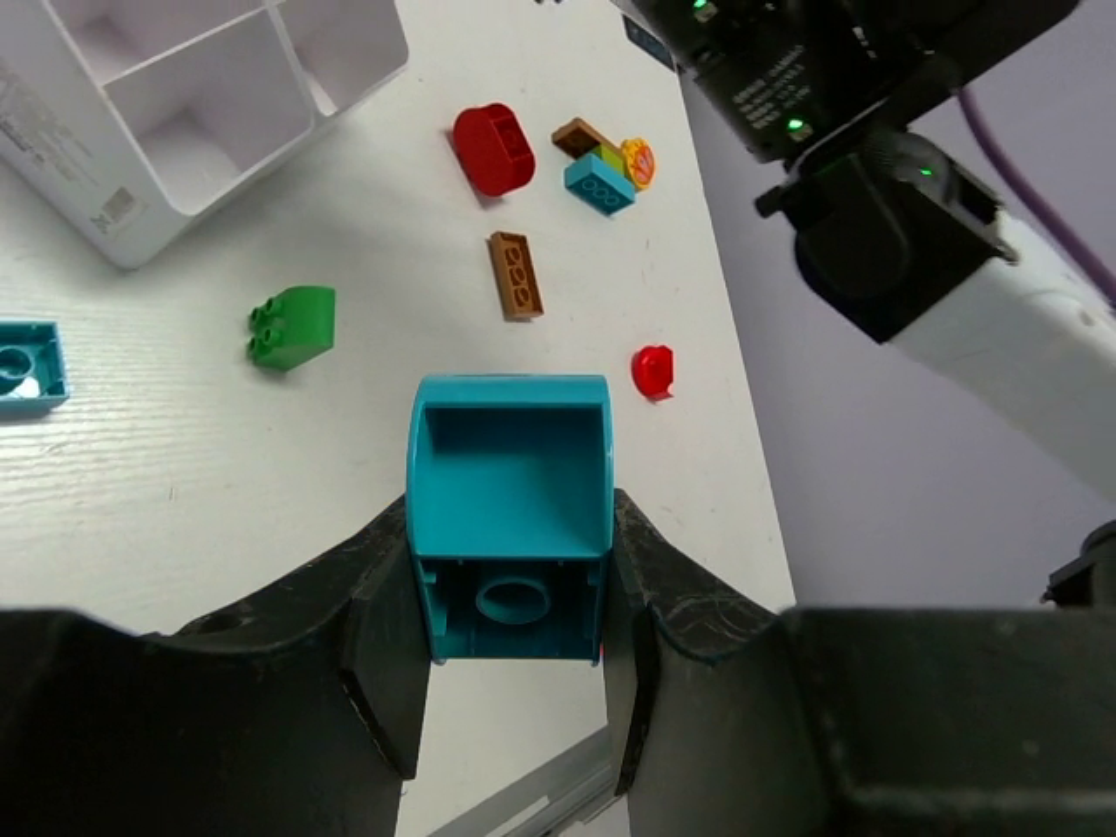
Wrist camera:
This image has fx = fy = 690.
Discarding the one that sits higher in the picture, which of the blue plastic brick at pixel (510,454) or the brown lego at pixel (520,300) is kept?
The blue plastic brick.
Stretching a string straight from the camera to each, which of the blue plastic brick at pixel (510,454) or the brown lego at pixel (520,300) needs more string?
The brown lego.
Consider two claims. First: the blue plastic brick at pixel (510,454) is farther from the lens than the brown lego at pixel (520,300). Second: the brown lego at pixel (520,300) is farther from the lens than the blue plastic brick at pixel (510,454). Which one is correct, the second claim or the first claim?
The second claim.
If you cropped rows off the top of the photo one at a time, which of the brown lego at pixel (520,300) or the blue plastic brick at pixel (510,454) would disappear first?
The brown lego.
